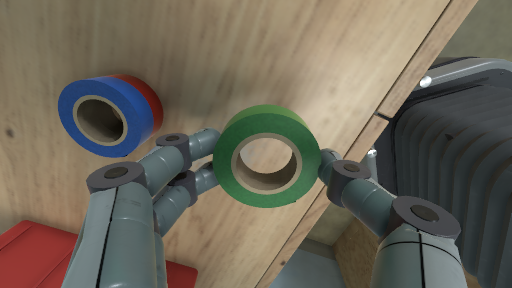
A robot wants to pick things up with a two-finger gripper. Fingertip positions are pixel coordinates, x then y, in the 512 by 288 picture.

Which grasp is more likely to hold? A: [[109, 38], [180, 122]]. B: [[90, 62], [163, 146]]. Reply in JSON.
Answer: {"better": "B", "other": "slips"}

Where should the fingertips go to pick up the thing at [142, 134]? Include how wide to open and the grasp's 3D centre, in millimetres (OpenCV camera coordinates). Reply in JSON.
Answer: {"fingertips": [[92, 64], [151, 152]], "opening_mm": 85, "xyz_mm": [-117, -28, 181]}

